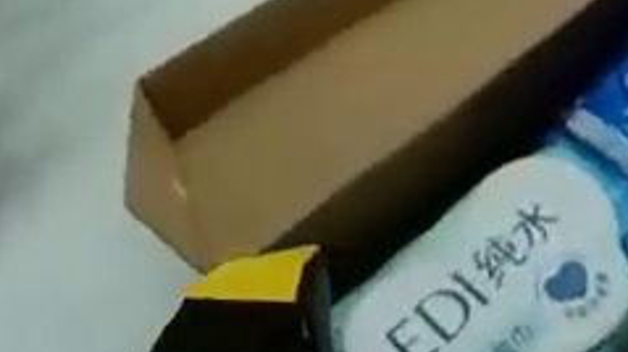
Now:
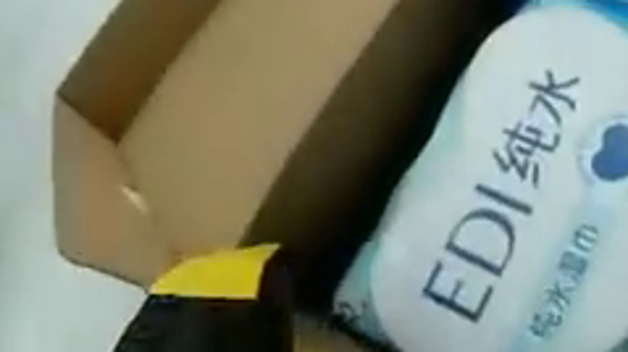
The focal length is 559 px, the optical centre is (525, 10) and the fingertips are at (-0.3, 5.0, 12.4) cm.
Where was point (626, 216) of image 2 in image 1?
[557, 330]
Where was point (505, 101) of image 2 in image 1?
[497, 217]
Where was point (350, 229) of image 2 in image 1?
[346, 275]
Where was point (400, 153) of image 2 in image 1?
[404, 231]
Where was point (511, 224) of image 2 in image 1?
[469, 308]
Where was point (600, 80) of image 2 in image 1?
[573, 223]
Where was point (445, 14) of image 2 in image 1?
[478, 135]
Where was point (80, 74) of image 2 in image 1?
[159, 76]
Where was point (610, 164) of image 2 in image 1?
[559, 288]
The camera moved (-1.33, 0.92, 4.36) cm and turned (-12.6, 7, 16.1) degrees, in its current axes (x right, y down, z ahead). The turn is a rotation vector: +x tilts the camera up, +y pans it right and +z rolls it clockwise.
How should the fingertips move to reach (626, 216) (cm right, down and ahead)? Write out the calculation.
Same point in image 1: (557, 330)
Lens distortion: too large to triangulate
Depth ≈ 13.7 cm
Right of the camera ≈ 2.6 cm
Down from the camera ≈ 5.4 cm
From the fingertips = (right, down, depth) − fingertips = (2.6, 5.4, 13.7) − (-0.3, 5.0, 12.4) = (2.9, 0.4, 1.3) cm
If I closed now, would that point be between the fingertips? maybe
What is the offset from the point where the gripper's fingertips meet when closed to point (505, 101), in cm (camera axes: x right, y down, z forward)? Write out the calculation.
Same point in image 1: (497, 217)
Lens distortion: too large to triangulate
Depth ≈ 15.7 cm
Right of the camera = (x − centre x) × depth / focal length = (505 − 525) × 15.7 / 559 = -0.6 cm
Down from the camera = (y − centre y) × depth / focal length = (101 − 10) × 15.7 / 559 = 2.6 cm
From the fingertips = (right, down, depth) − fingertips = (-0.6, 2.6, 15.7) − (-0.3, 5.0, 12.4) = (-0.3, -2.4, 3.3) cm
If I closed now, would that point be between the fingertips? no
